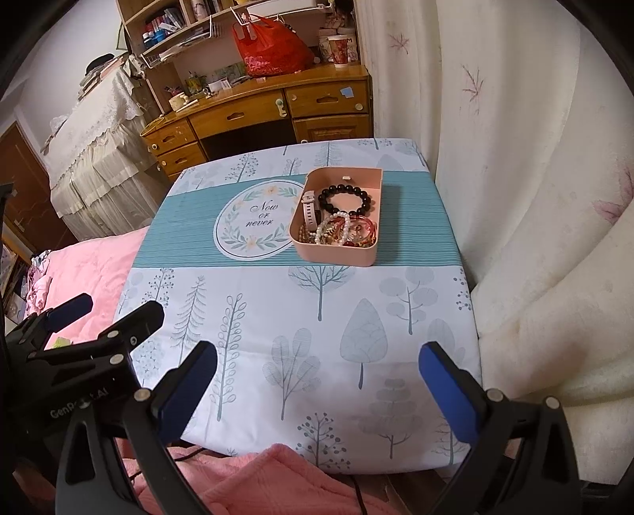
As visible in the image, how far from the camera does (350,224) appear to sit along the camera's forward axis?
37.1 cm

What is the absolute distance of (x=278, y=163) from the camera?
524 mm

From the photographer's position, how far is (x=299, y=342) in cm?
30.7

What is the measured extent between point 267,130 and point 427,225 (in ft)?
3.057

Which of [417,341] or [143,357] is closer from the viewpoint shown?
[417,341]

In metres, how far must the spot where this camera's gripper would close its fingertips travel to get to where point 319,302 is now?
0.202

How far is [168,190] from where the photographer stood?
1272mm

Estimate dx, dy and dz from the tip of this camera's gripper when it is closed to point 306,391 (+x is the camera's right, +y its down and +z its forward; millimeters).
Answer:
(-16, 110, 143)

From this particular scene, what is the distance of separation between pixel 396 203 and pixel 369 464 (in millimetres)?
403

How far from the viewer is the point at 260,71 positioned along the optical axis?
825 mm

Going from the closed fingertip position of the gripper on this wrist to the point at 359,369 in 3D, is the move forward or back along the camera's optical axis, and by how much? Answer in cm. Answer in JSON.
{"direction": "forward", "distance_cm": 14.8}

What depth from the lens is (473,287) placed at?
0.321 meters

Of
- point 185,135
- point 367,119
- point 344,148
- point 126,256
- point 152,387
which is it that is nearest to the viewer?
point 152,387

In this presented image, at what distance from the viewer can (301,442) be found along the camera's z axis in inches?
9.44

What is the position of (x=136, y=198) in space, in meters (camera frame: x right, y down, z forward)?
(-1.155, -0.472, 1.166)

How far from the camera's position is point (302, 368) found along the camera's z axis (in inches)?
11.37

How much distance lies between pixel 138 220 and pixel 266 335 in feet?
5.395

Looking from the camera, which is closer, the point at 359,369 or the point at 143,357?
the point at 359,369

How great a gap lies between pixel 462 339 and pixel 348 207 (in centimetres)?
28.0

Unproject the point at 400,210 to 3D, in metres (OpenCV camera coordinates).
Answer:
(0.143, -0.107, 0.393)

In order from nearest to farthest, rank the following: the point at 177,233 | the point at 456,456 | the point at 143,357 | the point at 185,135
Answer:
the point at 456,456, the point at 143,357, the point at 177,233, the point at 185,135

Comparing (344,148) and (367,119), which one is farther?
(367,119)

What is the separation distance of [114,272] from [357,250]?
0.834 m

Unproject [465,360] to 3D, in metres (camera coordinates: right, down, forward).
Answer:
(0.189, 0.113, 0.253)

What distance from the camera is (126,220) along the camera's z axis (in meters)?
1.307

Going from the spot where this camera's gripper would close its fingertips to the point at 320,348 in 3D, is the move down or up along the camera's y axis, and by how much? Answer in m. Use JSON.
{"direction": "down", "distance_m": 0.060}

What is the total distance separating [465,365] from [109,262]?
1.070 meters
